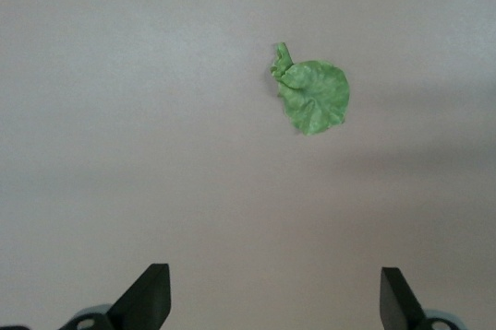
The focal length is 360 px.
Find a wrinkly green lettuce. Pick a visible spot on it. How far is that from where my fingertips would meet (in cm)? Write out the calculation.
Where the fingertips would meet: pixel (276, 284), depth ≈ 16.4 cm
Wrinkly green lettuce: pixel (312, 86), depth ≈ 51.0 cm
Ahead = object depth - fingertip depth = 51.0 - 16.4 = 34.6 cm
Right of the fingertips ≈ 3.0 cm
Down from the fingertips ≈ -15.3 cm
Distance = √(ahead² + right² + down²) = √(34.6² + 3.0² + (-15.3)²) = 38.0 cm
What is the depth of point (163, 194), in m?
0.566
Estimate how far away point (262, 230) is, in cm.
57.8
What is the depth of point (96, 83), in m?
0.530
